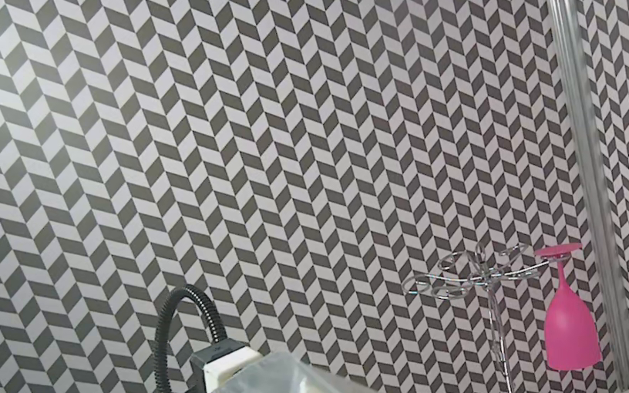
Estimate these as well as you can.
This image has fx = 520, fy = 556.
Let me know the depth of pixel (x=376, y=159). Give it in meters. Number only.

0.77

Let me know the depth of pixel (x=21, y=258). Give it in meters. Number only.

0.71

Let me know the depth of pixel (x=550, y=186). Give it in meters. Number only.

0.82

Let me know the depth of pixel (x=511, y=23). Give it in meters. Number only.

0.79

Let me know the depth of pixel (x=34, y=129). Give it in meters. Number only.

0.71

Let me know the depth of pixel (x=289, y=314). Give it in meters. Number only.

0.77

